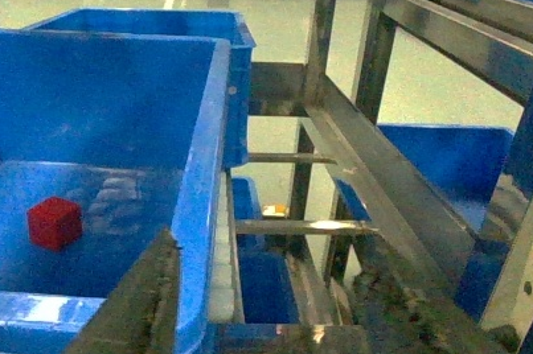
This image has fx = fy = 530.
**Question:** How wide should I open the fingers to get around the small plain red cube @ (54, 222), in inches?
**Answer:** 1.9 in.

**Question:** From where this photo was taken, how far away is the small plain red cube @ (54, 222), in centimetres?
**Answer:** 48.7 cm.

